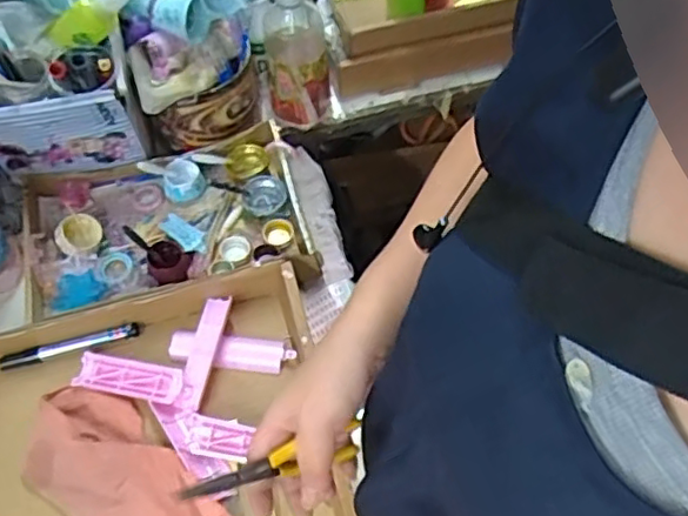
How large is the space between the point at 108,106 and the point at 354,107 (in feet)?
1.033

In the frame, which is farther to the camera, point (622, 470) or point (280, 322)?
point (280, 322)

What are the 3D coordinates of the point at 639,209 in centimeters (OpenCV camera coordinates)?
(10.1, -1.7, 24.0)

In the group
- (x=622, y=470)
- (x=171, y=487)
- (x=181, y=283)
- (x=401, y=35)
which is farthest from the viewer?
(x=401, y=35)

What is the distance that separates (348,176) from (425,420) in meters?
0.818

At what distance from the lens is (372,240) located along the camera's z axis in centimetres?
119.1

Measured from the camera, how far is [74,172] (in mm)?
761

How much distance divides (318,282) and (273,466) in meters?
0.306

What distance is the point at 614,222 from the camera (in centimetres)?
24.7

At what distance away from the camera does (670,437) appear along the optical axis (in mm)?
230

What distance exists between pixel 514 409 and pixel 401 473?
0.123 metres

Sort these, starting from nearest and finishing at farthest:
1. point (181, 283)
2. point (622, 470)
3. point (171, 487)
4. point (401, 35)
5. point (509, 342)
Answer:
1. point (622, 470)
2. point (509, 342)
3. point (171, 487)
4. point (181, 283)
5. point (401, 35)

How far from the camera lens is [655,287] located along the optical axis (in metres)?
0.227

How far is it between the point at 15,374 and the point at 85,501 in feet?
0.506

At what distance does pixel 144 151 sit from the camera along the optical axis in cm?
77.3

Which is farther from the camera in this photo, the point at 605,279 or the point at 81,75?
the point at 81,75

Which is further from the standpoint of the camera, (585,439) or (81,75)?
(81,75)

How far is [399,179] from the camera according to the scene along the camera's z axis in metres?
1.164

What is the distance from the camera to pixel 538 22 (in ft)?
0.875

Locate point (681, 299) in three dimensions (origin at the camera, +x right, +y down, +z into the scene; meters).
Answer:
(0.105, 0.013, 0.218)

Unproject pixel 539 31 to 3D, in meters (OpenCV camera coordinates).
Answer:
(0.075, -0.087, 0.266)

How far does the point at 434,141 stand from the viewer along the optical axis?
3.861ft

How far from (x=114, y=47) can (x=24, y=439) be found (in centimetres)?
38.6
